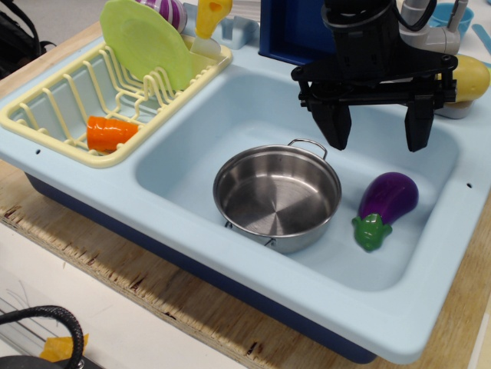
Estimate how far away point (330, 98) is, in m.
0.32
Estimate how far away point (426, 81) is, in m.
0.28
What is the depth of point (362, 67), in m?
0.28
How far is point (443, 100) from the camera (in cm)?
29.0
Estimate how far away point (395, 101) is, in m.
0.30
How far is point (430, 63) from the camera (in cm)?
27.7
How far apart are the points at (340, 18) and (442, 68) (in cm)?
6.8
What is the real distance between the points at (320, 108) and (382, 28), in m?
0.07
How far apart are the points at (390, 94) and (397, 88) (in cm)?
0.6
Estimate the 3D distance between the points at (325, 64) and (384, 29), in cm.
5.2
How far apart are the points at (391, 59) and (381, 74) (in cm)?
1.6
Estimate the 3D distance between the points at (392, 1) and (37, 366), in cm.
28.2
